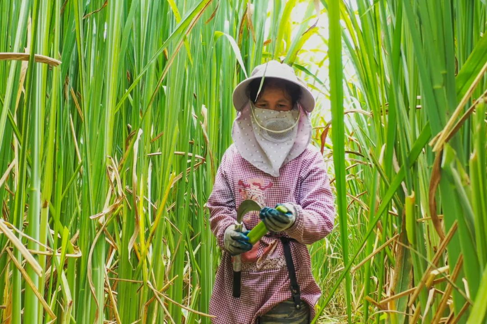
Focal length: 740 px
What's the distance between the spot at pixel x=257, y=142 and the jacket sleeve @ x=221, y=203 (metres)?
0.31 m
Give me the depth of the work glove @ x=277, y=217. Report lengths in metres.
2.56 m
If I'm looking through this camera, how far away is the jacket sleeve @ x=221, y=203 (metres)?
3.14 m
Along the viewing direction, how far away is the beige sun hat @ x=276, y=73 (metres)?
3.08 m
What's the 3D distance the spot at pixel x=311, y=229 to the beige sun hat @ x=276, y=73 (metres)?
0.67 m
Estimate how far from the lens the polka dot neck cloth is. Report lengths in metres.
3.13 m
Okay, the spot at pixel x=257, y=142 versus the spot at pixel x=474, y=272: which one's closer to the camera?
the spot at pixel x=474, y=272
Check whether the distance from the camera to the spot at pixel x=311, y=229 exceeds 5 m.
nope
